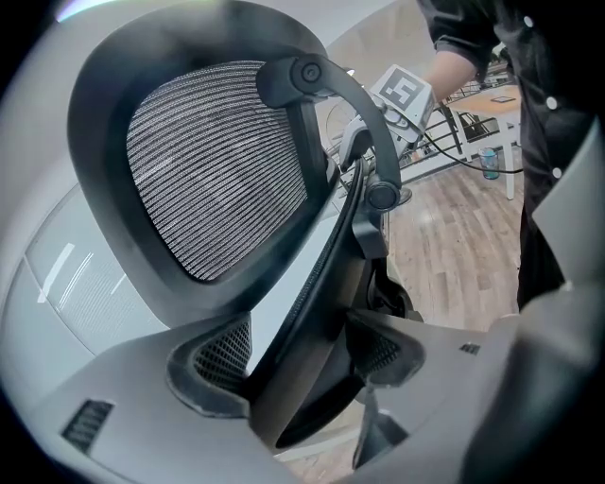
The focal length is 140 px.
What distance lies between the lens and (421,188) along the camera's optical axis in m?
1.354

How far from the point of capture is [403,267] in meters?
0.963

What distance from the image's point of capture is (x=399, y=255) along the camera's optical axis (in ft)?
3.486

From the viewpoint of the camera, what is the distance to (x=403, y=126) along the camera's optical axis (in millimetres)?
157

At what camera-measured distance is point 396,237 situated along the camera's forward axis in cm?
121.0

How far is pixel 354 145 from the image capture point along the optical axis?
0.229m

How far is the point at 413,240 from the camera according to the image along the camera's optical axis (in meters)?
1.045

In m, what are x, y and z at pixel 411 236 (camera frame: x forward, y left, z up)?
(1.084, -0.962, 0.045)

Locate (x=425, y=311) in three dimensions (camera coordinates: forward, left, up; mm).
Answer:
(649, -739, -419)

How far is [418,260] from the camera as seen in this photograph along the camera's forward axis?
2.962 feet

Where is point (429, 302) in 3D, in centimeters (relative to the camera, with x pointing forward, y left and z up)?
(66.1, -77.4, -37.4)

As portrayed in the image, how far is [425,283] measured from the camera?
0.758 metres
